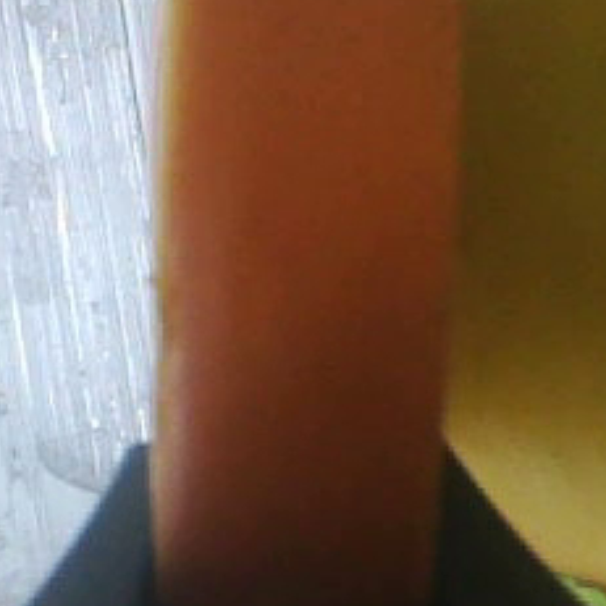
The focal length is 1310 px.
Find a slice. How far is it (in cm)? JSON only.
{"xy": [313, 38], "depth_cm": 8.0}
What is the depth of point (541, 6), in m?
0.152
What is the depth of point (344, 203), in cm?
8.0
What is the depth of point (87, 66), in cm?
32.8
